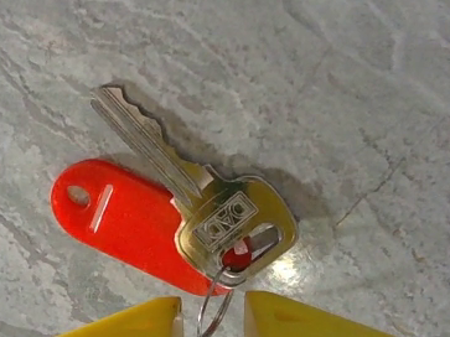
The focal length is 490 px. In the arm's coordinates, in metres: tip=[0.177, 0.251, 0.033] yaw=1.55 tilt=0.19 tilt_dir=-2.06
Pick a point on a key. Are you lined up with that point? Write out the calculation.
Key: at (225, 213)
Where the gripper would land: (225, 267)
Offset right in the image ~ 0.000 m
Offset up in the image ~ 0.013 m
Image right, in the arm's axes = (cos(yaw), sin(yaw)) = (cos(1.55), sin(1.55)) = (0.021, 1.000)
Image up, in the arm's axes = (-sin(yaw), cos(yaw)) = (-1.000, 0.021)
Move = offset right * image right + offset up * image up = 0.000 * (0.021, 1.000) + 0.013 * (-1.000, 0.021) = (-0.013, 0.000) m
Target = tip + move = (0.177, 0.251) + (-0.013, 0.000) = (0.164, 0.251) m
Distance to move = sqrt((-0.013)**2 + 0.000**2) = 0.013 m
Lined up (within 0.02 m)? 0.013 < 0.02, so yes
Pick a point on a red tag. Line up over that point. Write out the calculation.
Red tag: at (112, 208)
Where the gripper would land: (225, 267)
Offset right in the image ~ -0.025 m
Offset up in the image ~ 0.012 m
Image right, in the arm's axes = (cos(yaw), sin(yaw)) = (cos(1.55), sin(1.55)) = (0.021, 1.000)
Image up, in the arm's axes = (-sin(yaw), cos(yaw)) = (-1.000, 0.021)
Move = offset right * image right + offset up * image up = -0.025 * (0.021, 1.000) + 0.012 * (-1.000, 0.021) = (-0.013, -0.025) m
Target = tip + move = (0.177, 0.251) + (-0.013, -0.025) = (0.164, 0.226) m
Distance to move = sqrt((-0.013)**2 + (-0.025)**2) = 0.028 m
Lined up already (within 0.02 m)? 0.028 >= 0.02, so no
